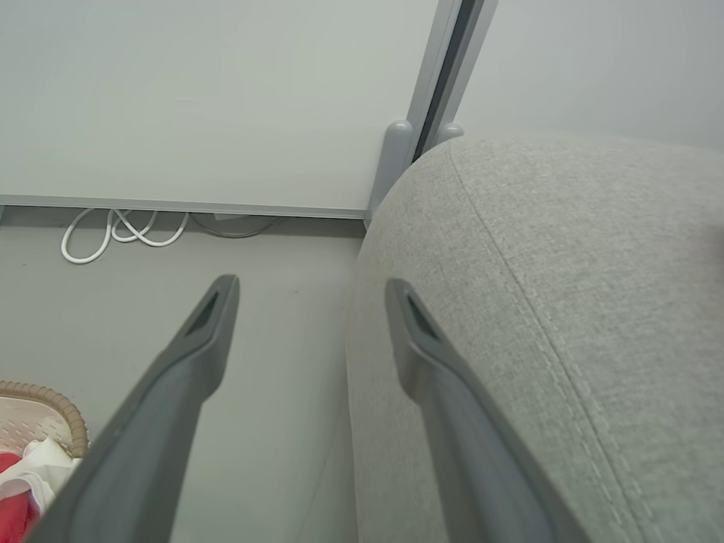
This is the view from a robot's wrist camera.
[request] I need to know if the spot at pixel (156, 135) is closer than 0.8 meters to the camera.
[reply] yes
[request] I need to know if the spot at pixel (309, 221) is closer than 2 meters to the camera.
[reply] yes
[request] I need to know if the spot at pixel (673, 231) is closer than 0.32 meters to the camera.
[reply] yes
